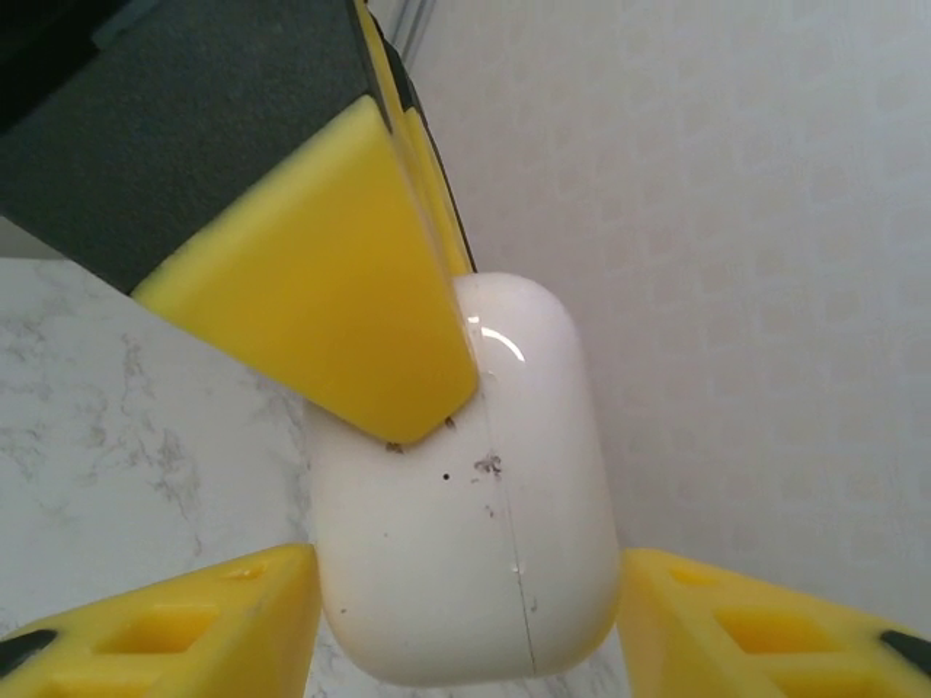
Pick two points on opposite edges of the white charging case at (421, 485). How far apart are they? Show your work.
Real size ≈ 4.4 cm
Edge pixels: (312, 499), (603, 463)
Size in the image = √((603 − 312)² + (499 − 463)²) = 293 px
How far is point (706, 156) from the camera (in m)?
0.509
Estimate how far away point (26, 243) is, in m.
0.645
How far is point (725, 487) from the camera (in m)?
0.526
